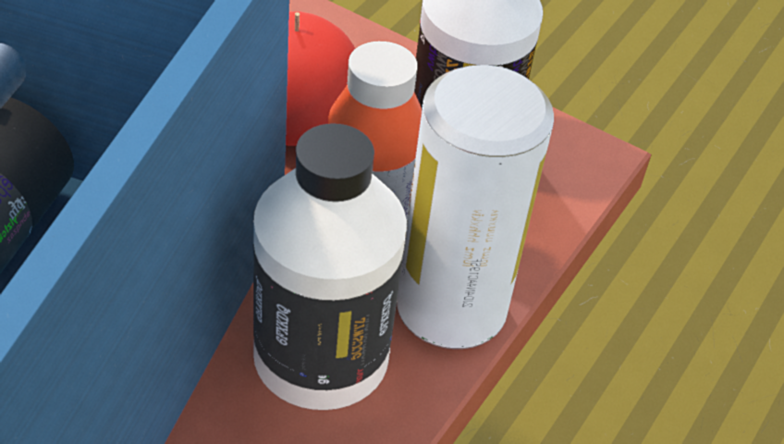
1. Is the breadth of the can at x=471, y=203 smaller than 9 cm?
yes
2. Tell me if the bottle at x=326, y=273 would slide into a 4.6 cm opening without touching the sides.
no
